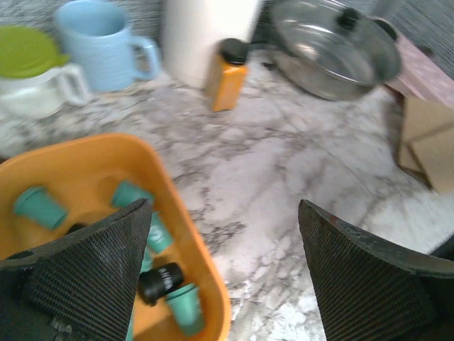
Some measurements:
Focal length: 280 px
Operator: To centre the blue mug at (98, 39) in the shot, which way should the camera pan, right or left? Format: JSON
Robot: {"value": "left"}
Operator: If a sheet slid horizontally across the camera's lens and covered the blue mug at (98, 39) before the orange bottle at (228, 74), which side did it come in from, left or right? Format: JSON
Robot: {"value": "left"}
